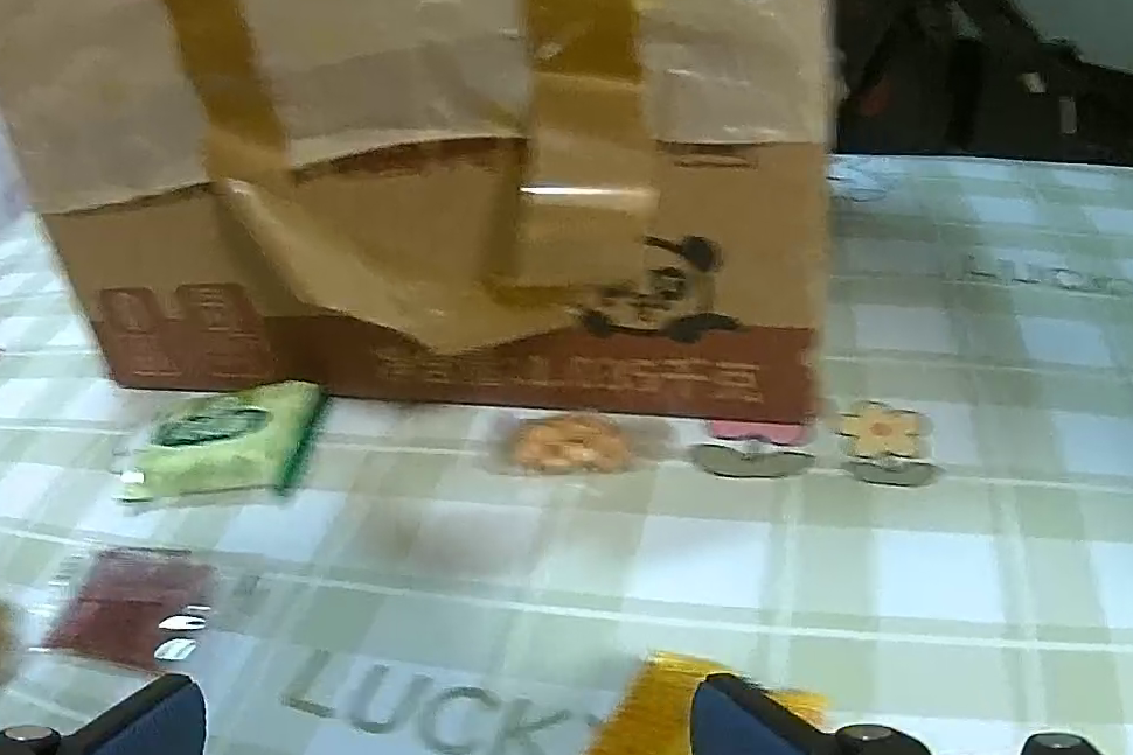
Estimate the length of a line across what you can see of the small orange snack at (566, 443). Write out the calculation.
Real span: about 3.8 cm
Edge pixels: (509, 446), (628, 441)
Span in the image = sqrt((628 - 509)^2 + (446 - 441)^2) = 119 px
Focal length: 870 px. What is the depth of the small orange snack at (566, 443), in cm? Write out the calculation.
Depth = focal length * real span / span in the image = 870 * 3.8 / 119 = 27.8 cm
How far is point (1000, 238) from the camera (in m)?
0.319
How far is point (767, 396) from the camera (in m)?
0.247
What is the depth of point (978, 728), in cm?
16.2
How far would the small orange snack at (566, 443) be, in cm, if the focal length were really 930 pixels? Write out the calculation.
Depth = focal length * real span / span in the image = 930 * 3.8 / 119 = 29.7 cm
